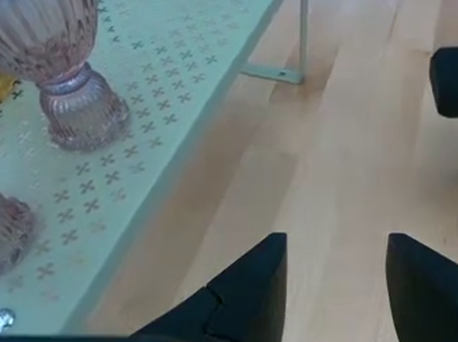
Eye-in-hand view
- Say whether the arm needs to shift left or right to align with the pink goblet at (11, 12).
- Left
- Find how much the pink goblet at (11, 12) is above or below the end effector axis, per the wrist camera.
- Up by 2.2 inches
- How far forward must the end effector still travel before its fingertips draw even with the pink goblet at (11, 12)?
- 2.2 inches
